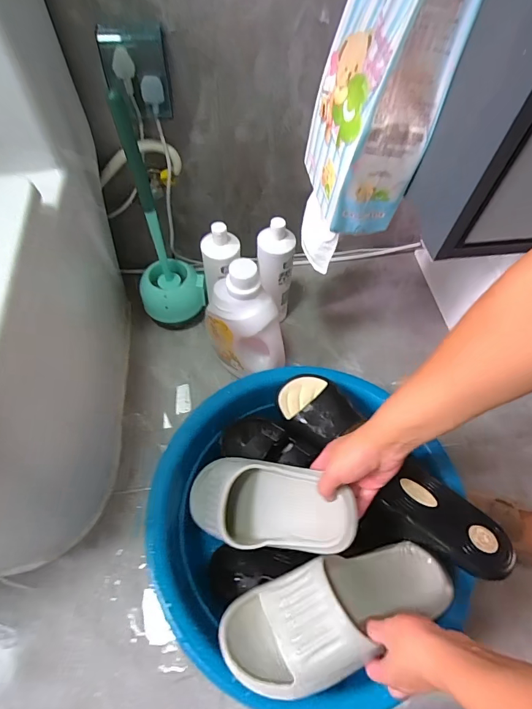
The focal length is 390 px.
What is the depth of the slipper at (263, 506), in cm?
52.9
